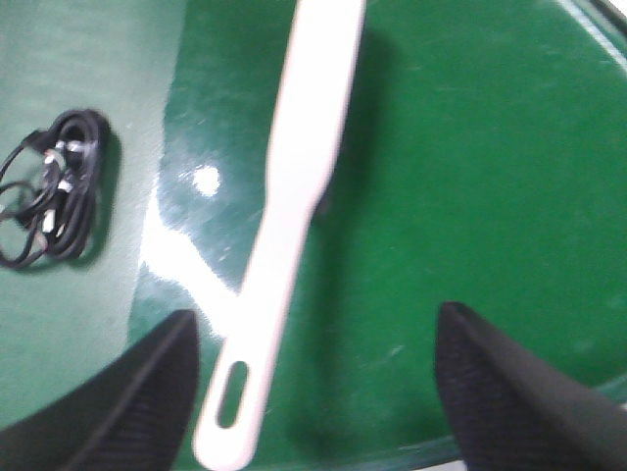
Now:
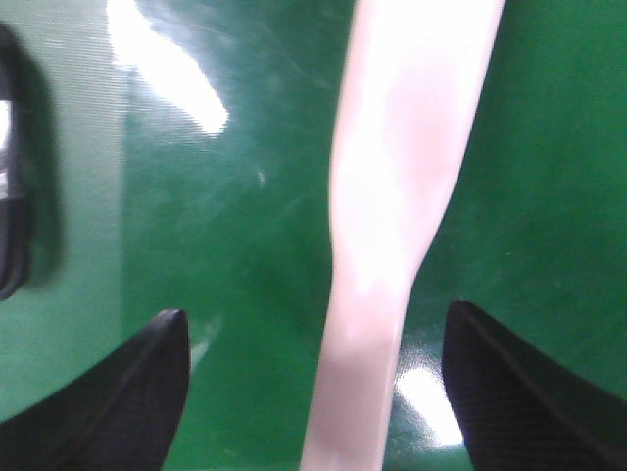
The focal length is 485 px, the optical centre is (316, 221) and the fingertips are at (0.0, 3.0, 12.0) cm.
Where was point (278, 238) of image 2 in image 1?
[244, 236]
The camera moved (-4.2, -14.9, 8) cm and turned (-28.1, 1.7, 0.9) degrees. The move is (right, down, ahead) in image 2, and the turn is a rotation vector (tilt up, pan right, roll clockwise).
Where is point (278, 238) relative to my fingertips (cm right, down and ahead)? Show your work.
In image 1: (244, 236)
Lens distortion: small
Corrected for the turn = (244, 236) rotated by (28.1, -1.7, -0.9) degrees = (218, -18)
Parallax in y = -18 - 238 = -256 px
Pixels from centre = -18 - 221 = -239 px
Depth = (focal length · move down - pixels from centre · move ahead) / parallax = (485 · (-14.9) - (-239) · 8) / (-256) = (-7226.5 - (-1912)) / (-256) = -5314.5 / (-256) = 20.8 cm
Right of the camera = (x - centre x) · depth / focal length = (278 - 316) · 20.8 / 485 = -1.6 cm
Down from the camera = (y - centre y) · depth / focal length = (238 - 221) · 20.8 / 485 = 0.7 cm
From the fingertips = (right, down, depth) - fingertips = (-1.6, 0.7, 20.8) - (0.0, 3.0, 12.0) = (-1.6, -2.3, 8.8) cm
Between the fingers? no
